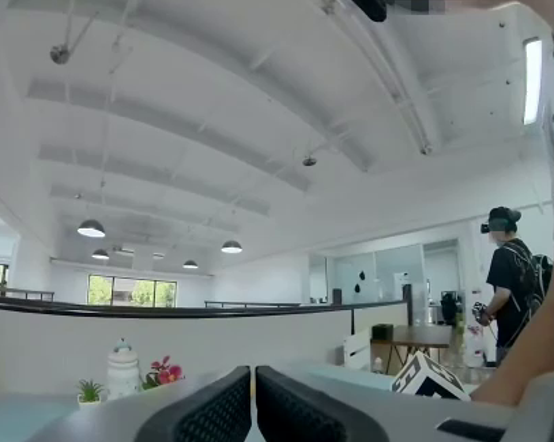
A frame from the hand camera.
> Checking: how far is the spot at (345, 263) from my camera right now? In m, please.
5.549 m, roughly.
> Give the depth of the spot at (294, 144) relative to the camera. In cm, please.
It's 368.1 cm away.
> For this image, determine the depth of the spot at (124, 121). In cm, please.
The depth is 261.9 cm.
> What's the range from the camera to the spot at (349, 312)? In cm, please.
The depth is 130.7 cm.
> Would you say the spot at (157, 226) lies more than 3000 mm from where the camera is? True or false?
True.
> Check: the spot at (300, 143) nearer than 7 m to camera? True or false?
True.
